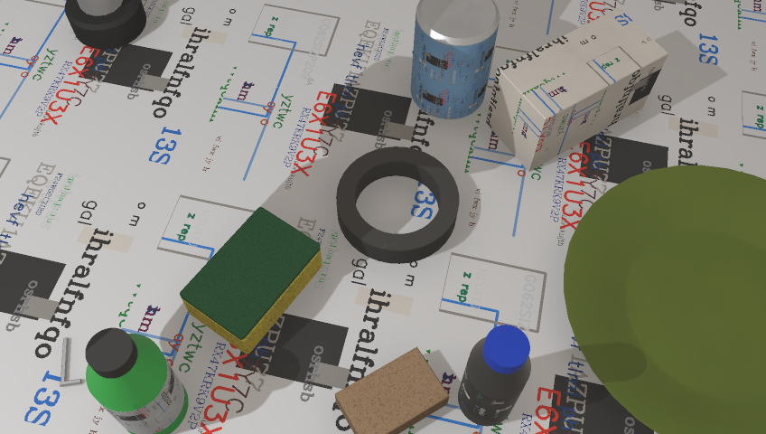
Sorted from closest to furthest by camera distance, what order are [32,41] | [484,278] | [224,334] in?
[224,334]
[484,278]
[32,41]

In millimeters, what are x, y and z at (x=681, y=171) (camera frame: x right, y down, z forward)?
(270, -41, 690)

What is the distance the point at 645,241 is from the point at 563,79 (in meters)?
0.16

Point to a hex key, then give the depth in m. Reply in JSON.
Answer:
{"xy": [64, 367], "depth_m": 0.607}

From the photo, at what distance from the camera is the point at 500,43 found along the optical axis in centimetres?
79.8

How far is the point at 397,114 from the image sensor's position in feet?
2.46

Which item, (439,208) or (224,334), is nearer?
(224,334)

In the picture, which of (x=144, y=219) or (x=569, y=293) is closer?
(x=569, y=293)

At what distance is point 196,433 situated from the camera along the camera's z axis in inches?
23.06

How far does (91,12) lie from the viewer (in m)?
0.76

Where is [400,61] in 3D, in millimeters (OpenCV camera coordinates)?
(18, -159, 783)

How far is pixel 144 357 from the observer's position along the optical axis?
0.51 meters

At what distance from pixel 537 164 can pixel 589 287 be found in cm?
13.4

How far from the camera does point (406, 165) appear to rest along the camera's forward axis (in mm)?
694

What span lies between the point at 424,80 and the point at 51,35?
39.8cm

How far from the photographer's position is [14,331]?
626 millimetres

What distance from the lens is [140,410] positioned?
1.724 ft

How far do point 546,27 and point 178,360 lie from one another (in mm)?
504
